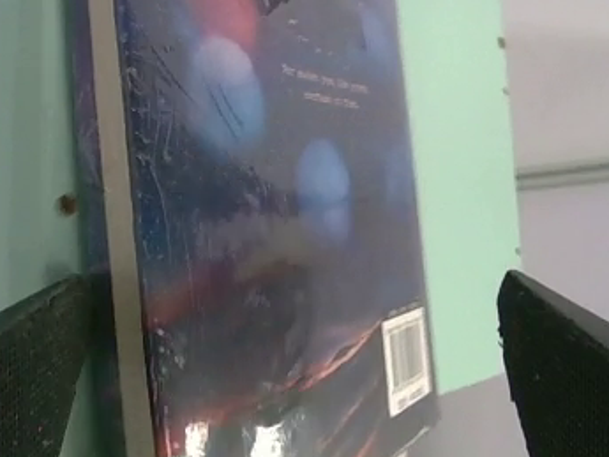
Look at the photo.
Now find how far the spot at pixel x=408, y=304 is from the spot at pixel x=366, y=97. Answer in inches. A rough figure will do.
3 inches
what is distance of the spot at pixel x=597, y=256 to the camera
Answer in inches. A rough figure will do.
Looks like 39 inches.
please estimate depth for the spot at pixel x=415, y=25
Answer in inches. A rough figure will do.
Maybe 13 inches.
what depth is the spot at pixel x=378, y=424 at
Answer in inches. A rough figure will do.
Maybe 9 inches.
